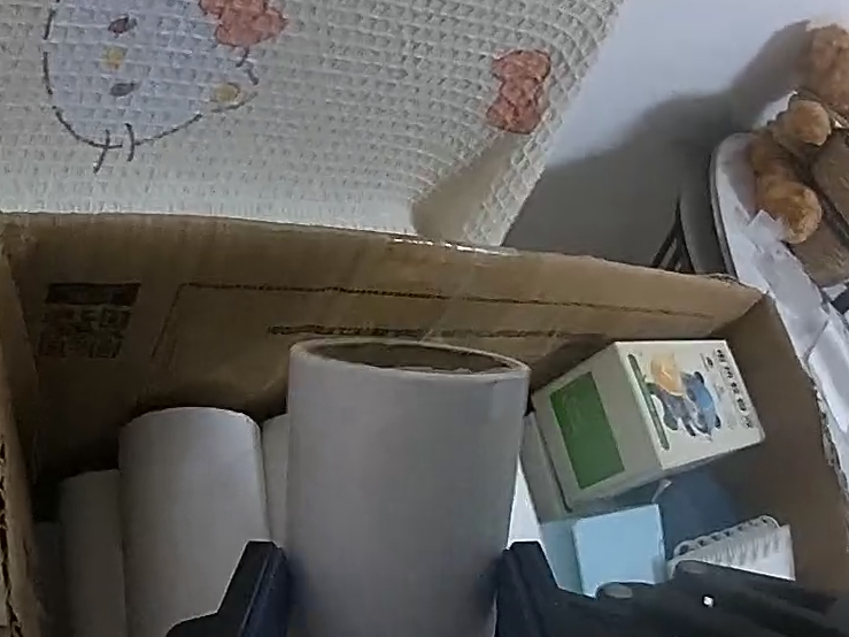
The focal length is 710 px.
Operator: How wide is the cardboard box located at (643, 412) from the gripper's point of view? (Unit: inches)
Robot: 1.9 in
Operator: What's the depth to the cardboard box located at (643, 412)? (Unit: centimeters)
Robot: 22.6 cm
